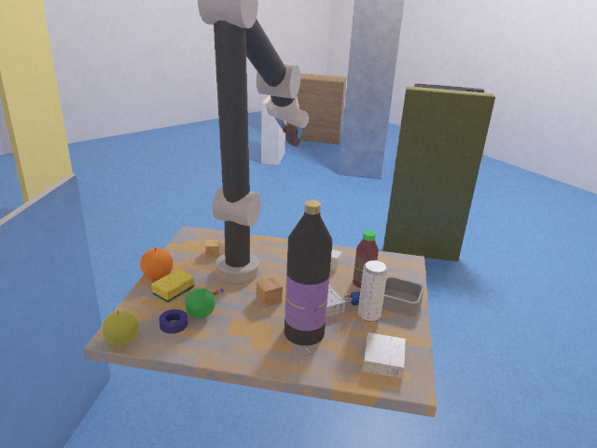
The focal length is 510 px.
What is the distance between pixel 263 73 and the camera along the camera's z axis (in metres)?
1.203

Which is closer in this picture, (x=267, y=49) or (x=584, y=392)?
(x=267, y=49)

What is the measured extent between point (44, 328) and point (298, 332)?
0.815 metres

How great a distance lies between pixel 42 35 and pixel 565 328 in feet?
9.290

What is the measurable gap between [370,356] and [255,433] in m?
0.865

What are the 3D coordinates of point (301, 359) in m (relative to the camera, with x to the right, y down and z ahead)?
(0.007, 0.275, 1.039)

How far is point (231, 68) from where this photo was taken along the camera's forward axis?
1.026m

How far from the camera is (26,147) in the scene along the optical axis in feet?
8.277

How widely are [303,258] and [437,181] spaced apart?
1.735 metres

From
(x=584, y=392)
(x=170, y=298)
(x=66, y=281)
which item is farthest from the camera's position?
(x=584, y=392)

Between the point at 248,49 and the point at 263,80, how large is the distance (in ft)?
0.581

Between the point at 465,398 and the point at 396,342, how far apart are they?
1009mm

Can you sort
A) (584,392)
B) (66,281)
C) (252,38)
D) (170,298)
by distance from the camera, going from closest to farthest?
(252,38), (170,298), (66,281), (584,392)

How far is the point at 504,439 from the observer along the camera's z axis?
5.693ft

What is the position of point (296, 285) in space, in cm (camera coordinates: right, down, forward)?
(-0.5, 12.1, 101.6)

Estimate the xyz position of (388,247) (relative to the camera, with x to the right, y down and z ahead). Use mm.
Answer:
(486, 128, 2770)

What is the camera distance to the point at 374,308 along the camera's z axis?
3.739 ft

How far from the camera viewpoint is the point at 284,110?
1.357 m

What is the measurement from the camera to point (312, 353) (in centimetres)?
105.7

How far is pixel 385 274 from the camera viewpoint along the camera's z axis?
1.108 m

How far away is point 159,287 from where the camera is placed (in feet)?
3.893

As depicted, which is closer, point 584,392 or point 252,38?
point 252,38

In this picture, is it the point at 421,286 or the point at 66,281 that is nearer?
the point at 421,286
